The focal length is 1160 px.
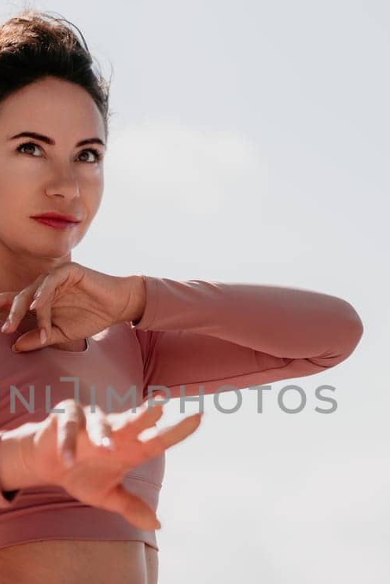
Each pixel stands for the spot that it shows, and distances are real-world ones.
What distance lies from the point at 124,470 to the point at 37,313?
119cm

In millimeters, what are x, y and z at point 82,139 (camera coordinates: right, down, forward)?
(-358, -481, 3711)

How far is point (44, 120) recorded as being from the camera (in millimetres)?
3665

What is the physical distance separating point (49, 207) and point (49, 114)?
0.30 metres

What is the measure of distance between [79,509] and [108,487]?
37.6 inches

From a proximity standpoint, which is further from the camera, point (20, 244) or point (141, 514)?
point (20, 244)

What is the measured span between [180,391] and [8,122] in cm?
108

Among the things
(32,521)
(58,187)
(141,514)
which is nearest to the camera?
(141,514)

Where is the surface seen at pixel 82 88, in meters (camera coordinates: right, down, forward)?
(-0.37, -0.66, 3.82)

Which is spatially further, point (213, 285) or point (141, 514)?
point (213, 285)

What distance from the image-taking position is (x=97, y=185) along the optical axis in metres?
3.75

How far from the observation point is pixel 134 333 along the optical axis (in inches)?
153

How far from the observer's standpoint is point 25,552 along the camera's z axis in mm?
3057

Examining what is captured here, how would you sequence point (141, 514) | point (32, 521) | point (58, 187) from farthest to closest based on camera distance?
1. point (58, 187)
2. point (32, 521)
3. point (141, 514)

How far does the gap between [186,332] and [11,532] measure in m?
1.15

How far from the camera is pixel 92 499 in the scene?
2188 millimetres

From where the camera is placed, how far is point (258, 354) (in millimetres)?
3919

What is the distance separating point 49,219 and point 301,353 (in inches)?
36.2

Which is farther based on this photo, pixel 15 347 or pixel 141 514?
pixel 15 347

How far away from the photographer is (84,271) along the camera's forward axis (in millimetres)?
3390

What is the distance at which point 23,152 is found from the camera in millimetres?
3659

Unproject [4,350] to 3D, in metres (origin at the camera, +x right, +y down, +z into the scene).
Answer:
(-0.54, 0.17, 3.29)

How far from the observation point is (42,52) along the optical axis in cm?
380
